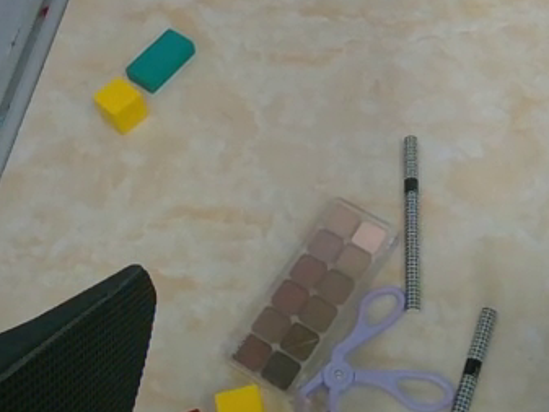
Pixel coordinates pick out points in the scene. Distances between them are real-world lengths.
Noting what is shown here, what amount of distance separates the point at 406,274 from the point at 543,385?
0.352 feet

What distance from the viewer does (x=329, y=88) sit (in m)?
0.529

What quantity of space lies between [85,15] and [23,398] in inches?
21.03

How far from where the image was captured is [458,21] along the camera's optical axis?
0.552 metres

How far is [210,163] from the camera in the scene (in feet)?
1.661

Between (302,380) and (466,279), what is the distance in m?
0.125

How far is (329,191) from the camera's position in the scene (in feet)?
1.601

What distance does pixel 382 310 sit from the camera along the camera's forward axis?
0.443 meters

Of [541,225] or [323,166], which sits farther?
[323,166]

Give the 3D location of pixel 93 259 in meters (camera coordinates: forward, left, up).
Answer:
(0.478, 0.116, -0.035)

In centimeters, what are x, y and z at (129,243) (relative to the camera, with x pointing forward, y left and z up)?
(48.1, 9.4, -2.4)

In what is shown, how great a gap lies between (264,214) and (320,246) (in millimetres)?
46

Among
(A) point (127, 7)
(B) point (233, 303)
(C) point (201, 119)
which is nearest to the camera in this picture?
(B) point (233, 303)

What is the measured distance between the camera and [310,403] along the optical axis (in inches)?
16.54

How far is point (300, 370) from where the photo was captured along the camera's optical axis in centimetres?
42.4

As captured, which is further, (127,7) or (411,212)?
(127,7)

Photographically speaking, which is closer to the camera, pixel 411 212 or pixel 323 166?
pixel 411 212

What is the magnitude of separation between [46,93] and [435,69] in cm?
29.5

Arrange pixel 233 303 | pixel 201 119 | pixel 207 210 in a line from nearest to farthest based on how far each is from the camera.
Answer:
pixel 233 303, pixel 207 210, pixel 201 119

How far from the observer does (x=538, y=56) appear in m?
0.529

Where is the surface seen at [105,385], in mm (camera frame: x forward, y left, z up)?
(124, 28, -30)

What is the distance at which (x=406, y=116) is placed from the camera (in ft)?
1.683

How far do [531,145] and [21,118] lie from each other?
14.99 inches
